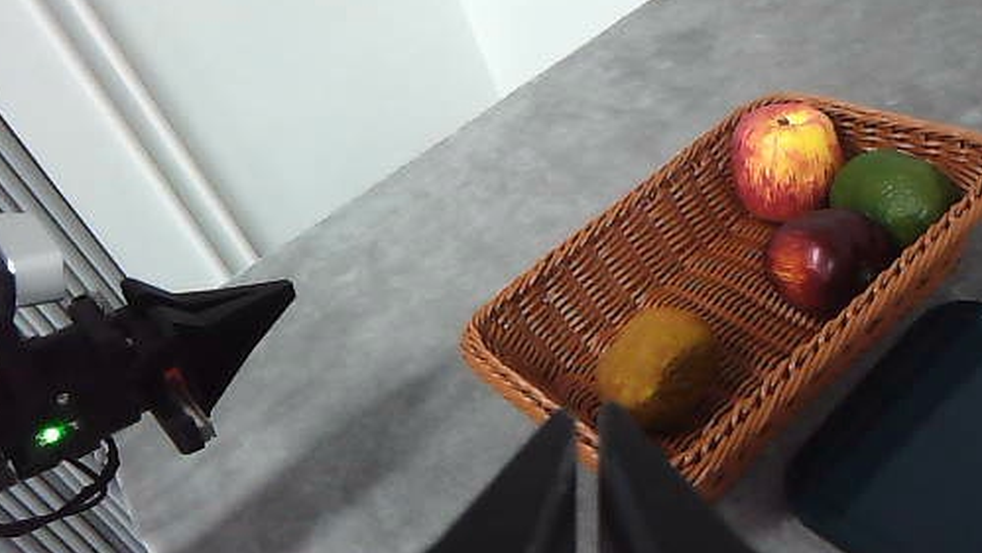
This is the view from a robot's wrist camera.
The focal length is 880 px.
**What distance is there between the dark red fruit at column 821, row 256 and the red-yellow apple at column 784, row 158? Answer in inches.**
3.5 in.

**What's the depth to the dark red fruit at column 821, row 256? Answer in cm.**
47.2 cm.

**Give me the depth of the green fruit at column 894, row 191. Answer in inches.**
19.3 in.

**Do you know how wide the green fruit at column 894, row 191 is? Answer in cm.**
6.3 cm.

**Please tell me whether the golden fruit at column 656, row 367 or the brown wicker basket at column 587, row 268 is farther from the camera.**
The brown wicker basket.

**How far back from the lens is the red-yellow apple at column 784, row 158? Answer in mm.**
541 mm.

